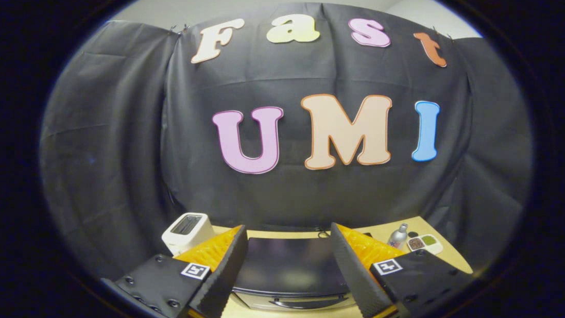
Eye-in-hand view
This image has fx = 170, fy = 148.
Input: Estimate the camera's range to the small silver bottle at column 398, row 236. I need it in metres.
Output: Roughly 0.384 metres.
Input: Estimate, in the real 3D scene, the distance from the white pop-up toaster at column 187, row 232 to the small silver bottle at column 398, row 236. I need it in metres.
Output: Roughly 0.701 metres.
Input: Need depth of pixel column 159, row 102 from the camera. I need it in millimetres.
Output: Roughly 709 millimetres.
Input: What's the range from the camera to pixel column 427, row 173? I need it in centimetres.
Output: Roughly 57.7 centimetres.
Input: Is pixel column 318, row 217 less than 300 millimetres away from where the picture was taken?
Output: No.
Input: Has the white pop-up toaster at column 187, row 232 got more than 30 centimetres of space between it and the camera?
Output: Yes.
